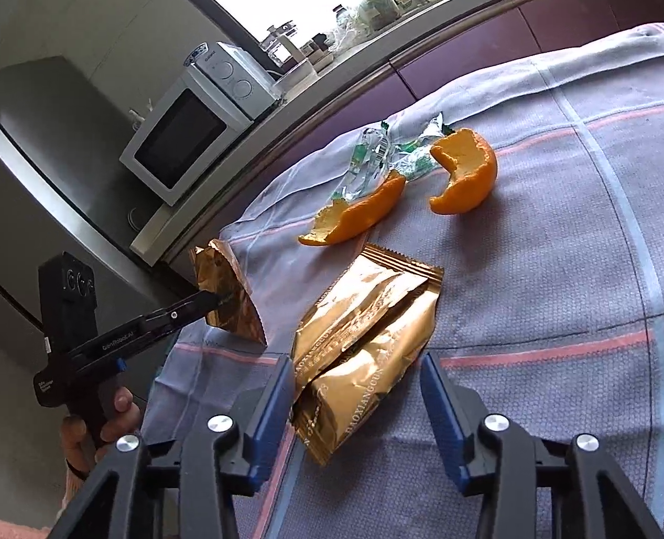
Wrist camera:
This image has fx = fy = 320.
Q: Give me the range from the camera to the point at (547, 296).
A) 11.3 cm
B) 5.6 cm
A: A) 11.3 cm
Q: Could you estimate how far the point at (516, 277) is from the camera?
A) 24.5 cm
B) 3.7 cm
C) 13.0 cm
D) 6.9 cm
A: C) 13.0 cm
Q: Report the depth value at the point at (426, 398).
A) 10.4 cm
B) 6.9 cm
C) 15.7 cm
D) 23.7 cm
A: A) 10.4 cm
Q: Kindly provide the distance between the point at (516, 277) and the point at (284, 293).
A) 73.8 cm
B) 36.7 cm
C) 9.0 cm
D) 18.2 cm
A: D) 18.2 cm
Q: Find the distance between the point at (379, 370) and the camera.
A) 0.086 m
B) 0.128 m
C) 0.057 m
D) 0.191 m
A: B) 0.128 m
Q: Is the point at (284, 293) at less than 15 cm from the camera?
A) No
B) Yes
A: A) No
